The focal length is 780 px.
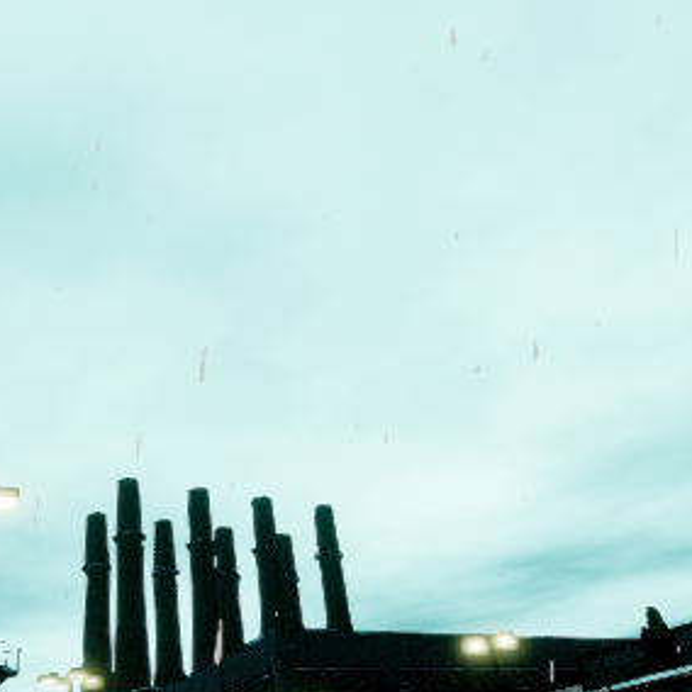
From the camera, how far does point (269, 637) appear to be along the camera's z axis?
159 feet

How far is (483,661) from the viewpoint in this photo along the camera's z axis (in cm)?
5662

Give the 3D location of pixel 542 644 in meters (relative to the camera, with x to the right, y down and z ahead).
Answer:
(15.69, 24.67, 60.94)

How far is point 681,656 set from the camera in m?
39.6

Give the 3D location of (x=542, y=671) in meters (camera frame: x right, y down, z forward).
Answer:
(15.35, 26.22, 59.31)

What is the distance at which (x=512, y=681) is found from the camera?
188ft

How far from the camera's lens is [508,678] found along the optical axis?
188 ft

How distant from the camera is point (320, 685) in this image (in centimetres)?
4763

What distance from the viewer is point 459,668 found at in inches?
2160

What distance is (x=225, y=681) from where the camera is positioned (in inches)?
2039

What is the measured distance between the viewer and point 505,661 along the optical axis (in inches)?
2280
